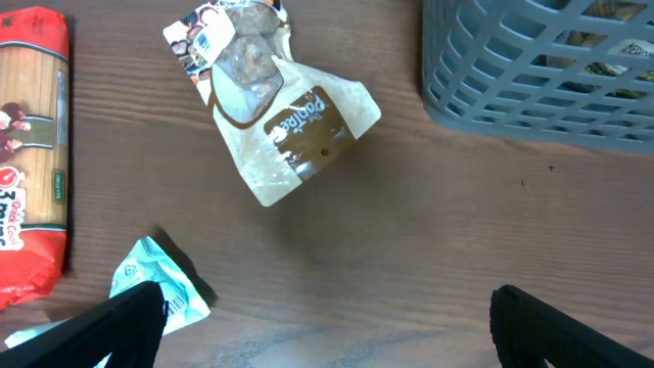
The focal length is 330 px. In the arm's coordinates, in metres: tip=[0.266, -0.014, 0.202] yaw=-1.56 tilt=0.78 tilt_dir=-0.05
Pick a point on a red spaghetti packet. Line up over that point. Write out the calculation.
Red spaghetti packet: at (33, 27)
Where the gripper would land: (312, 298)
Error right in the image ≈ -0.282 m
Error up in the image ≈ 0.251 m
Image right, in the arm's axes = (cos(yaw), sin(yaw)) = (cos(-1.56), sin(-1.56)) = (0.011, -1.000)
Image up, in the arm's axes = (-sin(yaw), cos(yaw)) = (1.000, 0.011)
Move = error right × image right + error up × image up = -0.282 × (0.011, -1.000) + 0.251 × (1.000, 0.011) = (0.248, 0.285) m
Goal = tip + move = (0.266, -0.014) + (0.248, 0.285) = (0.514, 0.271) m
Length of the move = √(0.248² + 0.285²) = 0.378 m
Lined up before moving (within 0.02 m)? 0.378 ≥ 0.02, so no
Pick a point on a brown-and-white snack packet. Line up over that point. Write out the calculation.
Brown-and-white snack packet: at (293, 112)
Where the gripper would land: (312, 298)
Error right in the image ≈ -0.021 m
Error up in the image ≈ 0.163 m
Image right, in the arm's axes = (cos(yaw), sin(yaw)) = (cos(-1.56), sin(-1.56)) = (0.011, -1.000)
Image up, in the arm's axes = (-sin(yaw), cos(yaw)) = (1.000, 0.011)
Move = error right × image right + error up × image up = -0.021 × (0.011, -1.000) + 0.163 × (1.000, 0.011) = (0.163, 0.023) m
Goal = tip + move = (0.266, -0.014) + (0.163, 0.023) = (0.429, 0.009) m
Length of the move = √(0.163² + 0.023²) = 0.165 m
Lined up before moving (within 0.02 m)? 0.165 ≥ 0.02, so no
